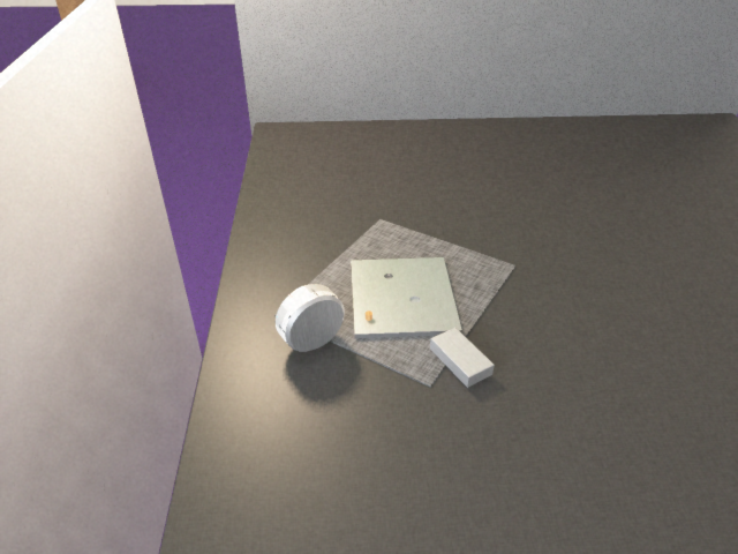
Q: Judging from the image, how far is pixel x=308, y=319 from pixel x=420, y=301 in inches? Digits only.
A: 7.1
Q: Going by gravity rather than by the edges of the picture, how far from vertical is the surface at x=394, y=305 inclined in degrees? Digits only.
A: 90
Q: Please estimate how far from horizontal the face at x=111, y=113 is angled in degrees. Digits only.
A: 90
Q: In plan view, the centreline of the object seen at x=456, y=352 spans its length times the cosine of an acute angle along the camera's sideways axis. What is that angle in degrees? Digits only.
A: 59
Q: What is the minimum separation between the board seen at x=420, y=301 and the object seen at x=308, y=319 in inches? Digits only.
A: 0.9
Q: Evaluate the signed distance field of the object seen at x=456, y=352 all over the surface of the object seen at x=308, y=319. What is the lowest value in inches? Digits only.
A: 4.5
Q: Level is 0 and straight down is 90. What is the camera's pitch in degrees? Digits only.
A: 39
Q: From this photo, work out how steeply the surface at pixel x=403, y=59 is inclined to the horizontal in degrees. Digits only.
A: 90
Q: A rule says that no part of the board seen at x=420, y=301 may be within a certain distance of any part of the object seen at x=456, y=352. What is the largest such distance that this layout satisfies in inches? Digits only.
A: 0.2
